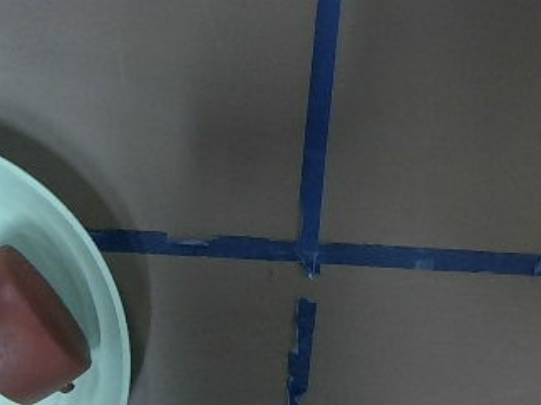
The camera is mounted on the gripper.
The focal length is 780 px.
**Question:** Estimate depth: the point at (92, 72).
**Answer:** about 32.1 cm

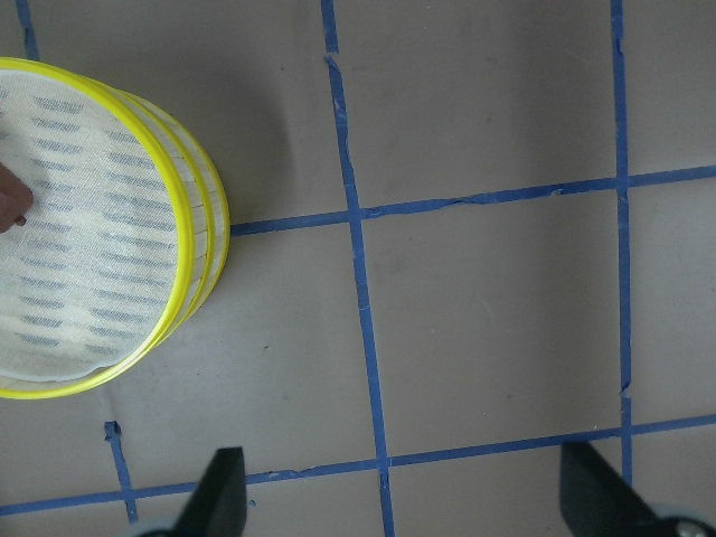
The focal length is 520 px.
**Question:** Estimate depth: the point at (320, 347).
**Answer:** about 47.6 cm

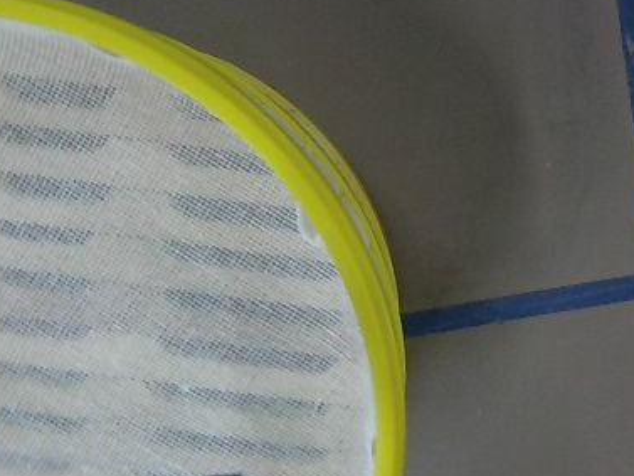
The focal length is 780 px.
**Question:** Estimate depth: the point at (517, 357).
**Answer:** about 31.1 cm

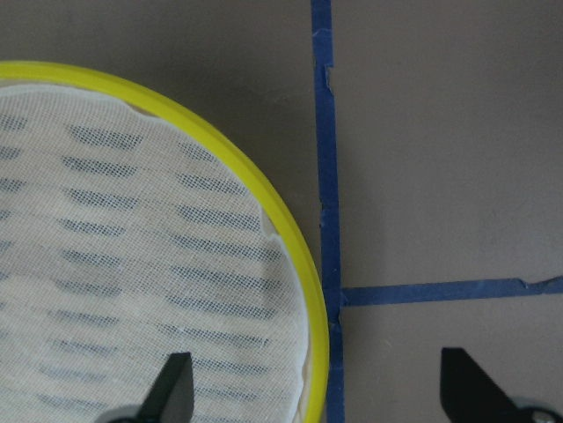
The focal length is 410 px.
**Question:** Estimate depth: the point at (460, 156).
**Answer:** about 21.1 cm

